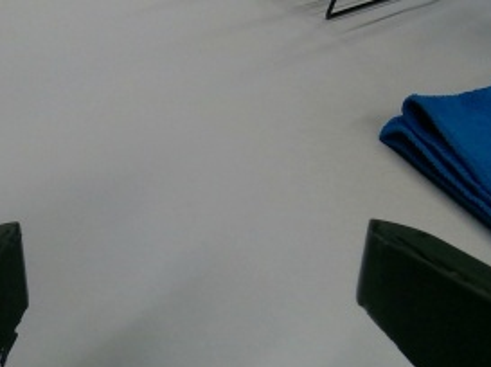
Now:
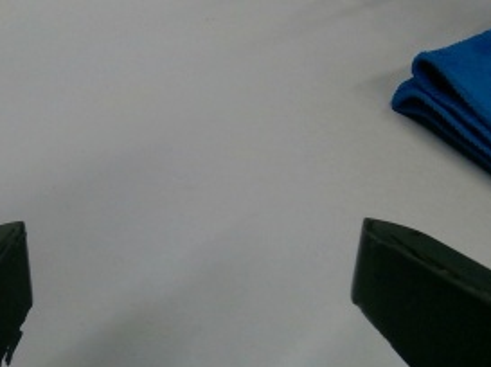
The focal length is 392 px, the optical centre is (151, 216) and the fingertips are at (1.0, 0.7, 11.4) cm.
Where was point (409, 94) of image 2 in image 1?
[396, 129]
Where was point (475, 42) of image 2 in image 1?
[464, 97]
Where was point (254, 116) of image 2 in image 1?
[247, 140]
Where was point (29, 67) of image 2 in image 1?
[32, 89]
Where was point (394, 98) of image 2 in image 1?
[382, 130]
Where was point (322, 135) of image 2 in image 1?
[313, 160]
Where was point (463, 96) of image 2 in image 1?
[444, 135]
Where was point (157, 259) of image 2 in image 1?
[154, 269]
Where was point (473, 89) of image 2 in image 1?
[457, 131]
